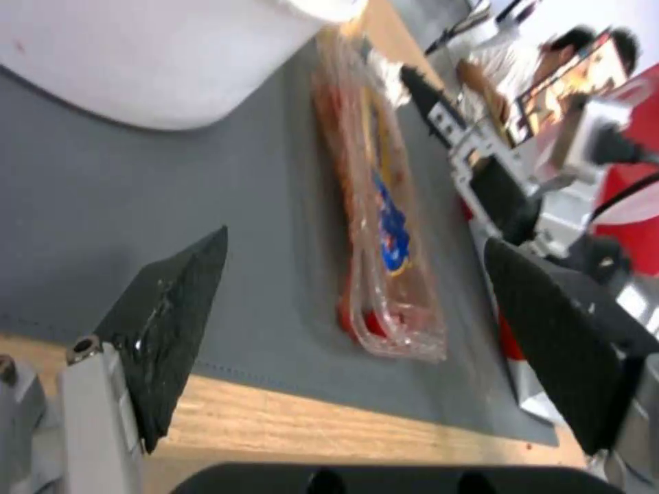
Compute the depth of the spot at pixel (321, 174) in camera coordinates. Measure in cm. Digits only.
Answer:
23.9
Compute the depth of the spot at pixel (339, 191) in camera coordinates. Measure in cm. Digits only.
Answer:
24.9
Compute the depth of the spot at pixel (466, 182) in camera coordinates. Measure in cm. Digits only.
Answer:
25.2
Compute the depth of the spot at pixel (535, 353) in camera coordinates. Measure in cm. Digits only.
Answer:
9.6
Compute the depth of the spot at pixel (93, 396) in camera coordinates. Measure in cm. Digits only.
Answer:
6.3
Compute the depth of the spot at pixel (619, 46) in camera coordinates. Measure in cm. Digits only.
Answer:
135.7
